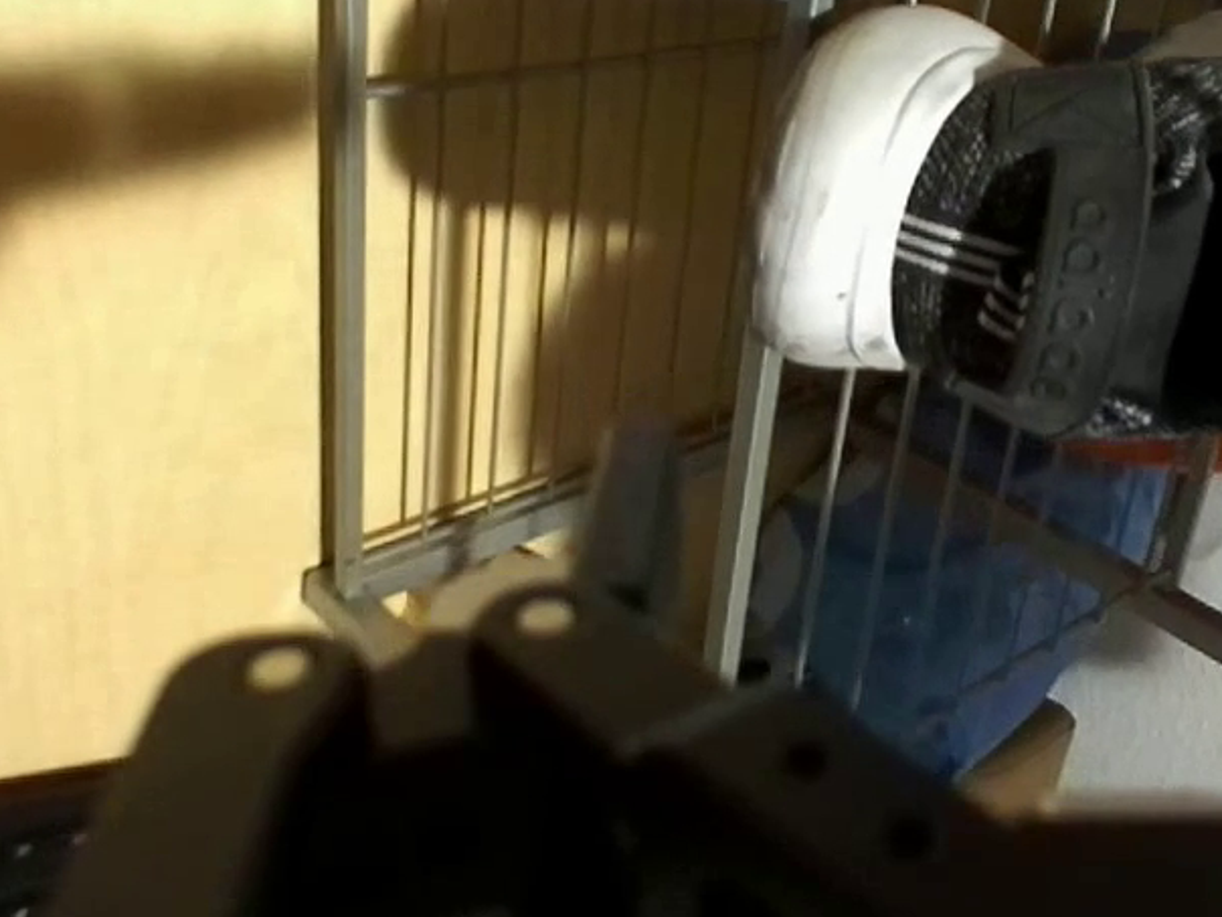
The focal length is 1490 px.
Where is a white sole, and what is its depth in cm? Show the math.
Pixel: (891, 73)
Edges: (790, 360), (942, 8)
Size in the image = √((942 − 790)² + (360 − 8)²) = 383 px
Real size ≈ 9.8 cm
Depth = focal length × real size / size in the image = 1490 × 9.8 / 383 = 38.1 cm
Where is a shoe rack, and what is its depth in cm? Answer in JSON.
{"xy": [549, 94], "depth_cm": 58.5}
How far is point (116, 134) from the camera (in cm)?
46.1
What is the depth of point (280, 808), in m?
0.093
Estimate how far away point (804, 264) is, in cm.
36.9
